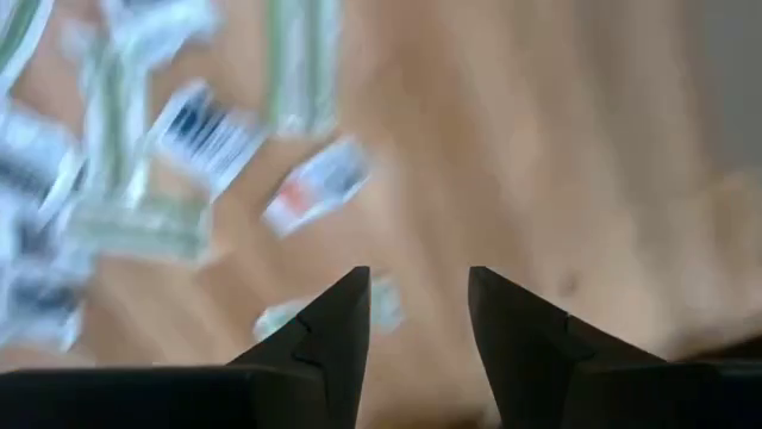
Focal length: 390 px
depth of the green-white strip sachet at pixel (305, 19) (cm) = 18.4
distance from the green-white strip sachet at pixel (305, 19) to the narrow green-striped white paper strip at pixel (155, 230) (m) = 0.145
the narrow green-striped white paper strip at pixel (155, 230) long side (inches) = 3.2
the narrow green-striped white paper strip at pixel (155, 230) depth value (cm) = 22.1
